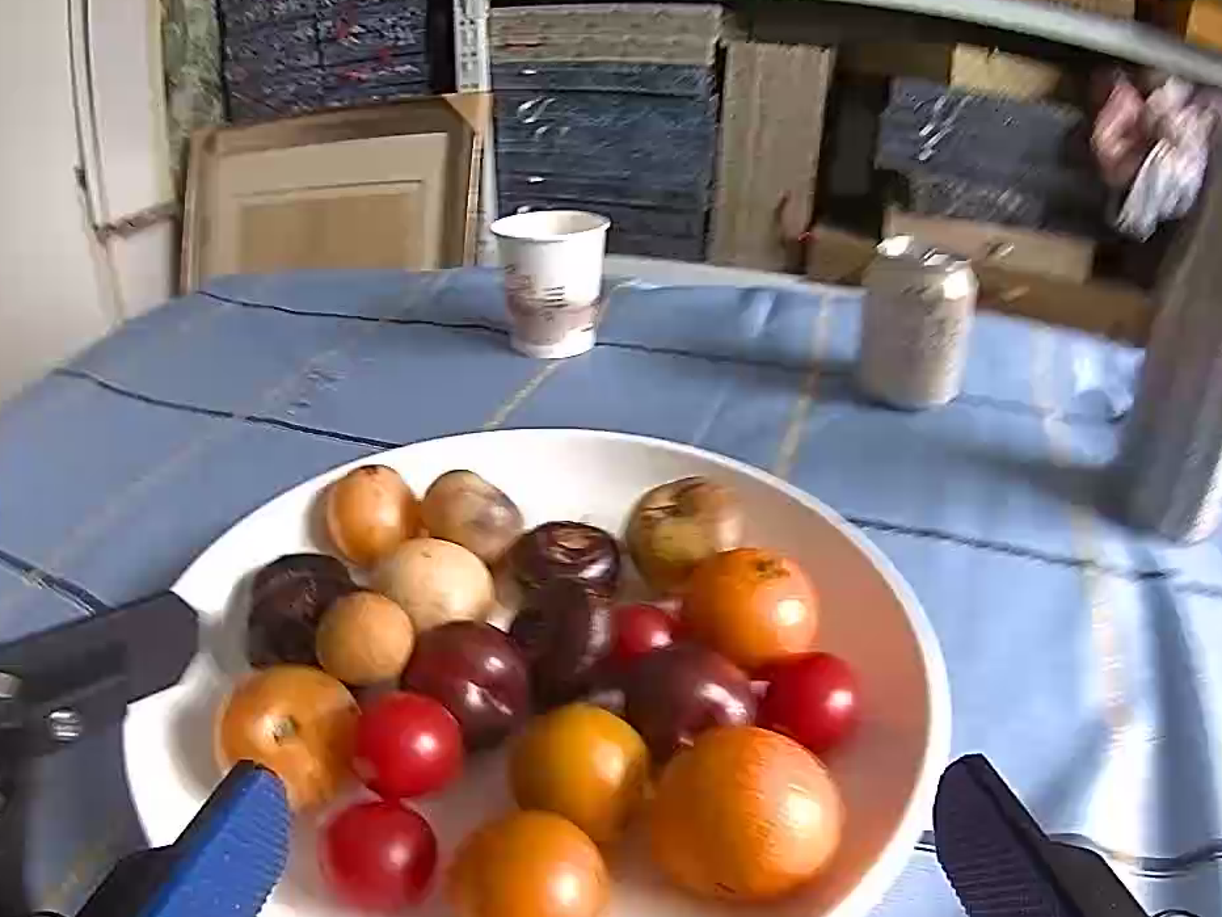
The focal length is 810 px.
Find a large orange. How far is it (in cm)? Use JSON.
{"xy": [751, 606], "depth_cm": 24.7}
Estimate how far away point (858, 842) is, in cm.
19.2
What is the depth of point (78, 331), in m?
1.258
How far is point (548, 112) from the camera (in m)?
1.241
